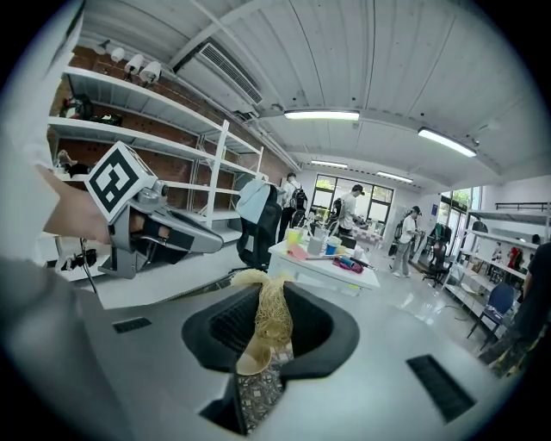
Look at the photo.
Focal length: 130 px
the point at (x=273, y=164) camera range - 13.7 ft
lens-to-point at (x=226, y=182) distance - 8.7 ft
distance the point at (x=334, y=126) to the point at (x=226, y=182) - 8.7 ft
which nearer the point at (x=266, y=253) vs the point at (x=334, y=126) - the point at (x=266, y=253)
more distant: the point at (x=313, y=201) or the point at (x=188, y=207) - the point at (x=313, y=201)
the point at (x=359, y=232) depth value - 7.1 ft
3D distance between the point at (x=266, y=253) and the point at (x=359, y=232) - 6.2 ft
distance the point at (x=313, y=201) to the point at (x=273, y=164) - 8.0 ft
